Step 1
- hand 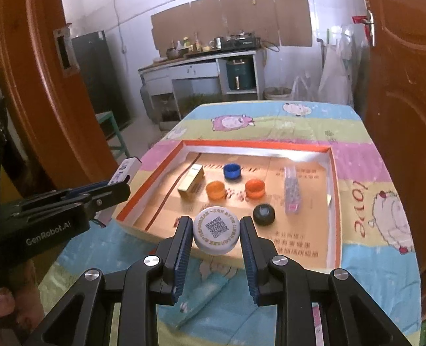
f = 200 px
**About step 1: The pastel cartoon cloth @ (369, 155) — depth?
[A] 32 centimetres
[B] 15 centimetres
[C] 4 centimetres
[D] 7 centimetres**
A

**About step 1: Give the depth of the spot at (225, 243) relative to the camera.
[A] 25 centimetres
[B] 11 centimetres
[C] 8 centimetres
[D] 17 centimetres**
B

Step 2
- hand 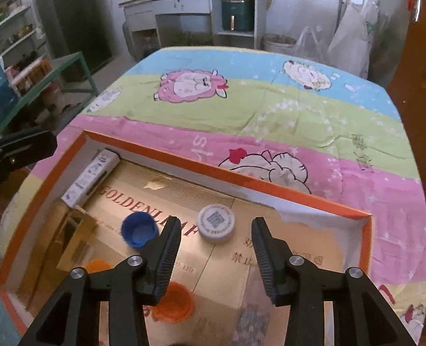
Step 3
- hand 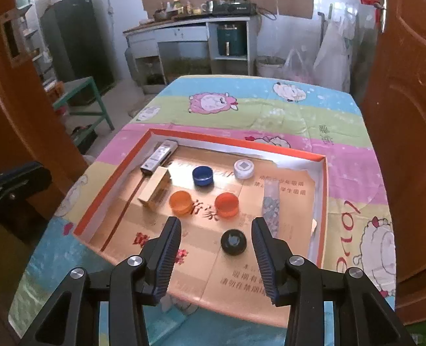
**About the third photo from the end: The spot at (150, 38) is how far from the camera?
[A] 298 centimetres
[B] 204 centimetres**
B

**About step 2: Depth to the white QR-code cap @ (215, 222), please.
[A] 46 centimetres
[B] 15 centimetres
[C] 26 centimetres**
B

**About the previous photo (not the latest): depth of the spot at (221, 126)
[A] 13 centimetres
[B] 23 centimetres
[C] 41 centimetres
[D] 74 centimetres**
B

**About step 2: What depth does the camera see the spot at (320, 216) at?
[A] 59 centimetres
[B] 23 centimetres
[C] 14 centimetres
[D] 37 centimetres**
C

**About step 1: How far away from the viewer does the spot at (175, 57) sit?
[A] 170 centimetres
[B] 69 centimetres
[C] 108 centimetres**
A

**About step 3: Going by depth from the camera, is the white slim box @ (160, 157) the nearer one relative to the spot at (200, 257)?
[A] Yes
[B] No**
B

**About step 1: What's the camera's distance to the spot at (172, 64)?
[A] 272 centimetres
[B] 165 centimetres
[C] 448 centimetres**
B

